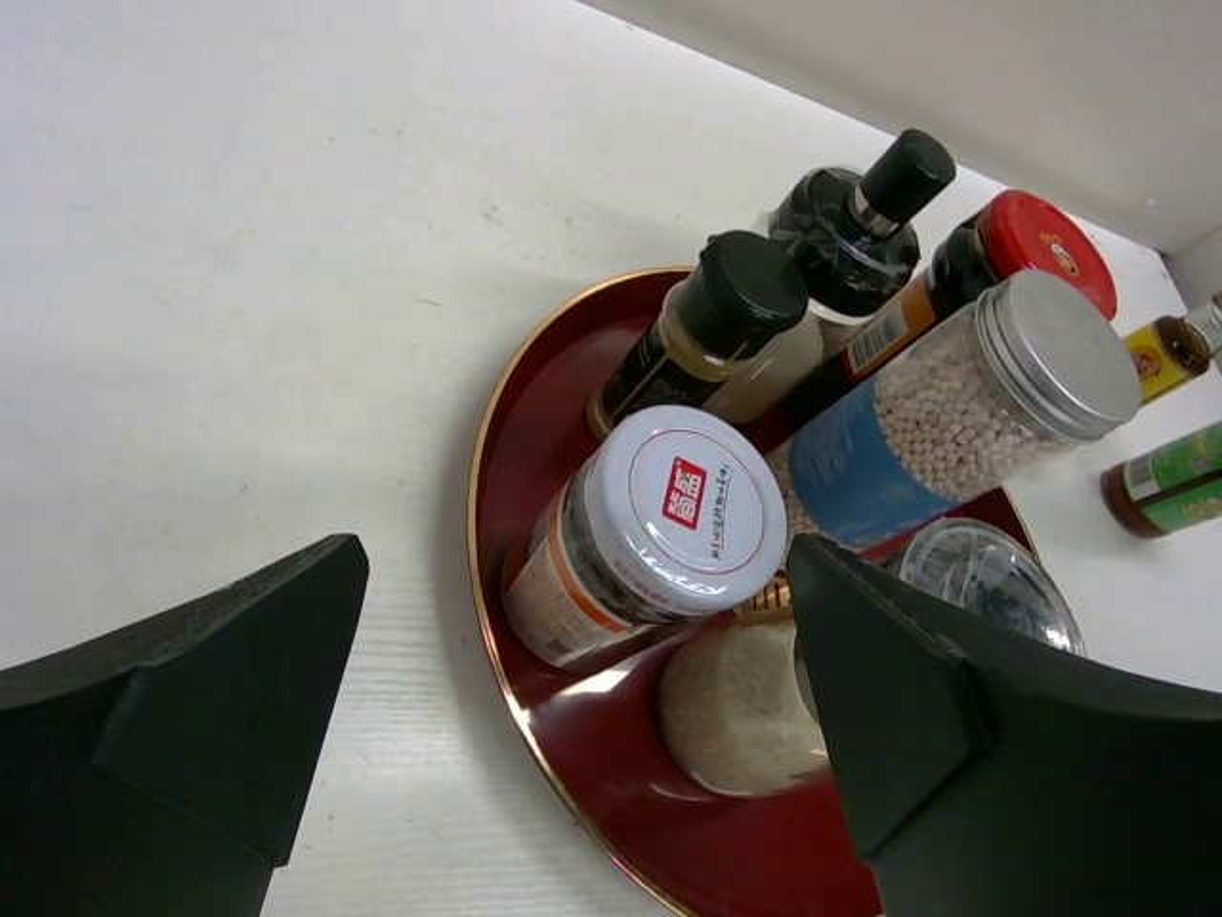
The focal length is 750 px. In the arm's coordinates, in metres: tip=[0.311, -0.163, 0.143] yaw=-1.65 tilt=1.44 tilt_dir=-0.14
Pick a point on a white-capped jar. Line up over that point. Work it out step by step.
White-capped jar: pixel (663, 530)
Where the gripper would land: (415, 697)
Offset right in the image ≈ 0.039 m
Offset up in the image ≈ 0.026 m
Image right, in the arm's axes = (cos(yaw), sin(yaw)) = (cos(-1.65), sin(-1.65)) = (-0.079, -0.997)
Image up, in the arm's axes = (-sin(yaw), cos(yaw)) = (0.997, -0.079)
Move = offset right × image right + offset up × image up = 0.039 × (-0.079, -0.997) + 0.026 × (0.997, -0.079) = (0.023, -0.041) m
Goal = tip + move = (0.311, -0.163) + (0.023, -0.041) = (0.334, -0.204) m
Distance to move = √(0.023² + (-0.041)²) = 0.047 m
Lined up before moving (within 0.02 m)? 0.047 ≥ 0.02, so no
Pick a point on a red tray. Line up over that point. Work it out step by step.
Red tray: pixel (711, 854)
Where the gripper would land: (415, 697)
Offset right in the image ≈ 0.112 m
Offset up in the image ≈ -0.045 m
Image right, in the arm's axes = (cos(yaw), sin(yaw)) = (cos(-1.65), sin(-1.65)) = (-0.079, -0.997)
Image up, in the arm's axes = (-sin(yaw), cos(yaw)) = (0.997, -0.079)
Move = offset right × image right + offset up × image up = 0.112 × (-0.079, -0.997) + (-0.045) × (0.997, -0.079) = (-0.054, -0.108) m
Goal = tip + move = (0.311, -0.163) + (-0.054, -0.108) = (0.257, -0.271) m
Distance to move = √((-0.054)² + (-0.108)²) = 0.121 m
Lined up before moving (within 0.02 m)? 0.121 ≥ 0.02, so no
